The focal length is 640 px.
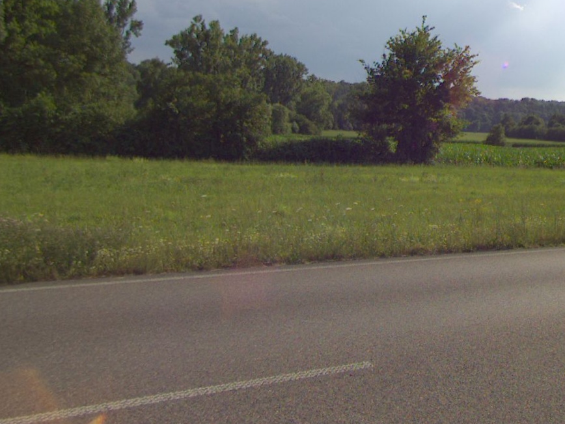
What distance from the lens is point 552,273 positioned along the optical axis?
760 cm

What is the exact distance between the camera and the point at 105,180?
58.4ft

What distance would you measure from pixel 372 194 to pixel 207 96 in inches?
995

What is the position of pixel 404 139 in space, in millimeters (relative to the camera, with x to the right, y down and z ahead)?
(8023, -4571, 41334)

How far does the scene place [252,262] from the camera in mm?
8519

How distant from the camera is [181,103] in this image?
38952mm

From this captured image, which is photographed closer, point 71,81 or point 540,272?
point 540,272

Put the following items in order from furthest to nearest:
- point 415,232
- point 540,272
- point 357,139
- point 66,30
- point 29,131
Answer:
point 66,30, point 357,139, point 29,131, point 415,232, point 540,272

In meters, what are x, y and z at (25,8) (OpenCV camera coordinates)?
(-19.19, -15.00, 51.68)

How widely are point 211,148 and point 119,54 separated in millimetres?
9888

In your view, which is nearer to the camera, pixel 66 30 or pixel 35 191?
pixel 35 191

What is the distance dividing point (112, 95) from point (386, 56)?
17.4 meters

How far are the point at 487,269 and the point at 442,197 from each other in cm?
840

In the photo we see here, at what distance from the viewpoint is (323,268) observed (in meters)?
8.23

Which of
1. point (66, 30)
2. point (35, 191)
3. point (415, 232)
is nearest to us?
point (415, 232)

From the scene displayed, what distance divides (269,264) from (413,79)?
32.9 metres

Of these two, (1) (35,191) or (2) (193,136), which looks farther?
(2) (193,136)

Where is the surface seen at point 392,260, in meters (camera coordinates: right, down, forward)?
(1.51, 0.64, 8.70)

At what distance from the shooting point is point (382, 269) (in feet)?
26.8

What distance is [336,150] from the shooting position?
133 ft

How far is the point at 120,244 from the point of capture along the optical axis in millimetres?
8757

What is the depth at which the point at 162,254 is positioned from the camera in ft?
28.5

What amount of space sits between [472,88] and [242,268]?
35.5 meters
